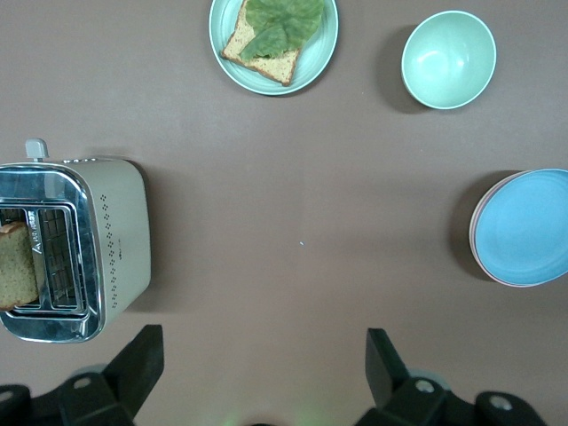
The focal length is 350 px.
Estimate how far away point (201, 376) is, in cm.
67.8
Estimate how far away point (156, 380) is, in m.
0.146
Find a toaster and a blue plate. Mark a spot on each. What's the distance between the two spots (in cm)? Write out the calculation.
Toaster: pixel (83, 209), depth ~ 43.5 cm
Blue plate: pixel (519, 221), depth ~ 57.3 cm
Difference across the image ~ 65.0 cm
Depth difference = 57.3 - 43.5 = 13.8 cm
Distance = sqrt(difference across the image**2 + depth difference**2) = sqrt(65.0**2 + 13.8**2) = 66.4 cm
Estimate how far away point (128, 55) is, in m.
0.558
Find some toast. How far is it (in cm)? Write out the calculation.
Pixel: (19, 287)
Edges: (19, 222), (19, 304)
Apparent span = 304 - 222 = 82 px
Real span ~ 11.1 cm
Distance = focal length * real span / apparent span = 350 * 11.1 / 82 = 47.4 cm
